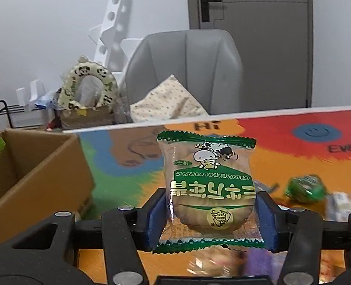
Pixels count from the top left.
What's the distance to the surface at x=76, y=277 from the camera position?
Roughly 5.8 centimetres.
Distance of the surface at x=204, y=178 from the lens?
Roughly 13.6 centimetres.
is the surface at x=113, y=114 further away than 400 centimetres from cam
(Y/N)
N.
What's the z-distance of the surface at x=257, y=256 from the camera?
Roughly 23.6 centimetres.
What distance is the surface at x=4, y=127 from the camera at?
Roughly 226.2 centimetres.
